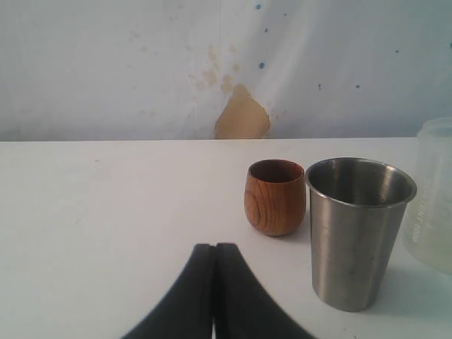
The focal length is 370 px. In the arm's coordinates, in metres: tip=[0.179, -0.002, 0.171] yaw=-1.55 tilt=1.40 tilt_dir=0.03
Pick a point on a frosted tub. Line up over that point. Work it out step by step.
Frosted tub: at (438, 197)
Where the gripper would land: below the picture
Offset right in the picture ≈ 0.216 m
Offset up in the picture ≈ 0.211 m
Picture right, in the arm's axes = (cos(yaw), sin(yaw)) = (cos(-1.55), sin(-1.55)) = (0.021, -1.000)
Picture up, in the arm's axes = (-sin(yaw), cos(yaw)) = (1.000, 0.021)
Move = offset right × picture right + offset up × picture up = 0.216 × (0.021, -1.000) + 0.211 × (1.000, 0.021) = (0.216, -0.212) m
Goal = tip + move = (0.179, -0.002) + (0.216, -0.212) = (0.395, -0.214) m
Length of the move = √(0.216² + (-0.212)²) = 0.303 m
Already lined up (within 0.02 m)? 0.303 ≥ 0.02, so no
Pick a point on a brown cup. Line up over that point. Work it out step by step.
Brown cup: at (274, 197)
Where the gripper would land: below the picture
Offset right in the picture ≈ 0.066 m
Offset up in the picture ≈ 0.247 m
Picture right, in the arm's axes = (cos(yaw), sin(yaw)) = (cos(-1.55), sin(-1.55)) = (0.021, -1.000)
Picture up, in the arm's axes = (-sin(yaw), cos(yaw)) = (1.000, 0.021)
Move = offset right × picture right + offset up × picture up = 0.066 × (0.021, -1.000) + 0.247 × (1.000, 0.021) = (0.248, -0.061) m
Goal = tip + move = (0.179, -0.002) + (0.248, -0.061) = (0.427, -0.063) m
Length of the move = √(0.248² + (-0.061)²) = 0.255 m
Already lined up (within 0.02 m)? 0.255 ≥ 0.02, so no
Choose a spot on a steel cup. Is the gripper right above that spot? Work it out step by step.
Steel cup: at (358, 227)
Where the gripper would land: below the picture
Offset right in the picture ≈ 0.113 m
Offset up in the picture ≈ 0.143 m
Picture right, in the arm's axes = (cos(yaw), sin(yaw)) = (cos(-1.55), sin(-1.55)) = (0.021, -1.000)
Picture up, in the arm's axes = (-sin(yaw), cos(yaw)) = (1.000, 0.021)
Move = offset right × picture right + offset up × picture up = 0.113 × (0.021, -1.000) + 0.143 × (1.000, 0.021) = (0.145, -0.110) m
Goal = tip + move = (0.179, -0.002) + (0.145, -0.110) = (0.324, -0.112) m
Length of the move = √(0.145² + (-0.110)²) = 0.182 m
Lined up (within 0.02 m)? 0.182 ≥ 0.02, so no
